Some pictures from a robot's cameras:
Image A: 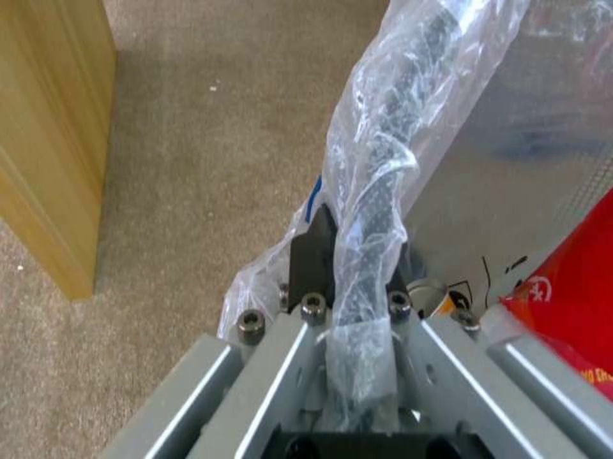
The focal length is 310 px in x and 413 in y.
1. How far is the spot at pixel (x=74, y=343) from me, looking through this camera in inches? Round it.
14 inches.
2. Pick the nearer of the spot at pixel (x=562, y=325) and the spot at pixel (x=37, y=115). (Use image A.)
The spot at pixel (x=562, y=325).
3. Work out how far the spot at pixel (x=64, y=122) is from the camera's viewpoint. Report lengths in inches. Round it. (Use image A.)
14 inches.
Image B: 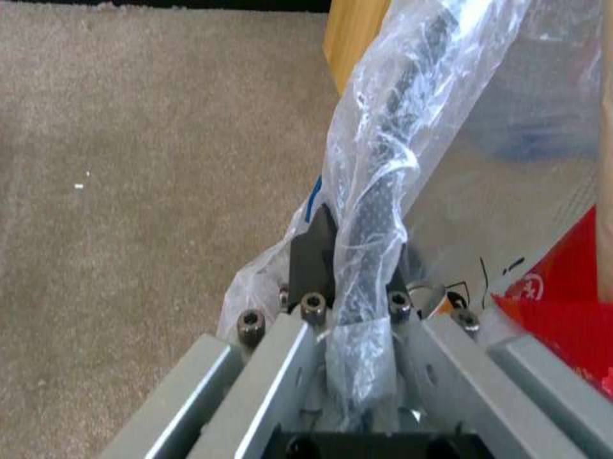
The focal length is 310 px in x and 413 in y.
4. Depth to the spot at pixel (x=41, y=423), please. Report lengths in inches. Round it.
14 inches.
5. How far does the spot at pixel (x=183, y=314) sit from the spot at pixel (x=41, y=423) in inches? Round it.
7 inches.
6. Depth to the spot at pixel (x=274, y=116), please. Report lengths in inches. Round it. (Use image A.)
23 inches.
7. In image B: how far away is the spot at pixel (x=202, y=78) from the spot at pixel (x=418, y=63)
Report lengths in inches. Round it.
25 inches.
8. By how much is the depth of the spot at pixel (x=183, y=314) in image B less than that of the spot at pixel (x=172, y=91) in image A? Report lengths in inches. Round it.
6 inches.
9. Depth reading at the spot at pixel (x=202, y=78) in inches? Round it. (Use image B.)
25 inches.
